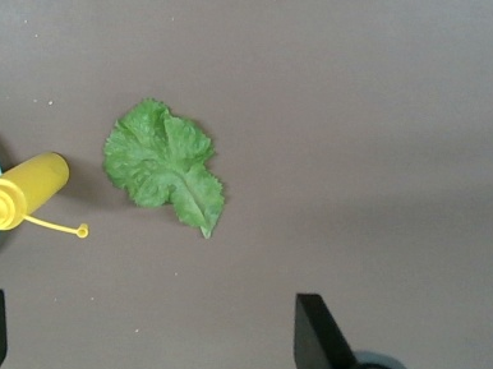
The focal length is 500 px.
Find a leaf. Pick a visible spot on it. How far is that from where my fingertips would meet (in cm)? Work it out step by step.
Where the fingertips would meet: pixel (154, 304), depth ≈ 16.4 cm
Leaf: pixel (156, 151), depth ≈ 55.6 cm
Ahead = object depth - fingertip depth = 55.6 - 16.4 = 39.2 cm
Right of the fingertips ≈ -2.4 cm
Down from the fingertips ≈ -3.0 cm
Straight-line distance = √(ahead² + right² + down²) = √(39.2² + (-2.4)² + (-3.0)²) = 39.4 cm
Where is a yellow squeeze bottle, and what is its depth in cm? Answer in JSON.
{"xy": [7, 199], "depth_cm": 42.8}
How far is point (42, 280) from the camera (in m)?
0.60
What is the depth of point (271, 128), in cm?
55.6
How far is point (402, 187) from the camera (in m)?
0.56
